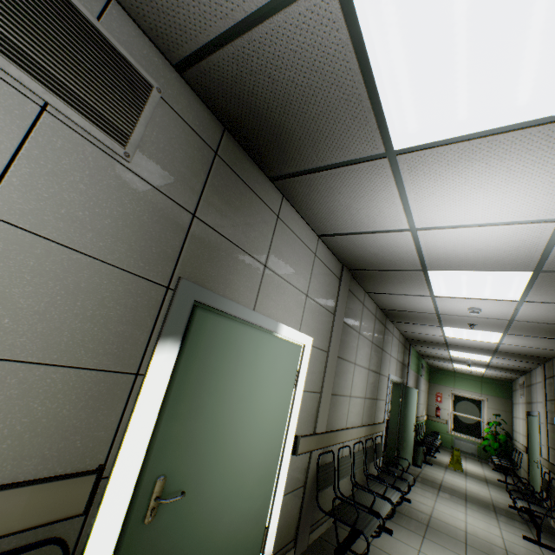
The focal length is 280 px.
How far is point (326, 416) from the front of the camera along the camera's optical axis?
3439 mm

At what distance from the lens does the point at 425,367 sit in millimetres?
11836

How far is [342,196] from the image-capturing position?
237cm

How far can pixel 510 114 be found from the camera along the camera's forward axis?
1.42m

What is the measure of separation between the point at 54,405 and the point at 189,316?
751 millimetres

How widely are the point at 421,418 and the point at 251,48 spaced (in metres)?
13.0

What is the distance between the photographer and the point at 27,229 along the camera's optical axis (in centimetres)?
110

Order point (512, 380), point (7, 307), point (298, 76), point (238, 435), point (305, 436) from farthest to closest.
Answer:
point (512, 380) → point (305, 436) → point (238, 435) → point (298, 76) → point (7, 307)

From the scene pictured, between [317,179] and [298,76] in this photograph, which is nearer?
[298,76]

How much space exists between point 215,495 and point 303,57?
2.75 metres

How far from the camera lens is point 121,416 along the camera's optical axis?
1.42 m

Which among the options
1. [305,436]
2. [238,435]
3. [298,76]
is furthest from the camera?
[305,436]

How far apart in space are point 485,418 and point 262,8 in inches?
597

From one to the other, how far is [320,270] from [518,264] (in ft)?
6.41

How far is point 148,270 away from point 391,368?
6.40 m

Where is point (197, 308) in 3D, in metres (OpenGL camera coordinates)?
(-0.51, -0.20, -1.78)

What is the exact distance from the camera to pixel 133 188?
56.7 inches

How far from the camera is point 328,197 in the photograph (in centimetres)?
242

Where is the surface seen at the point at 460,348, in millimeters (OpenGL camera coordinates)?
(4808, -1861, -7309)

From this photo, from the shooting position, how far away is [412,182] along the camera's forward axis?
2023 millimetres

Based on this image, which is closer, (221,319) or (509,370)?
(221,319)

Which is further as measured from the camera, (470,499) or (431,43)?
(470,499)

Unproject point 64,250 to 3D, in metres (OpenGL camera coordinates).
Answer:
(-0.92, 0.12, -1.20)
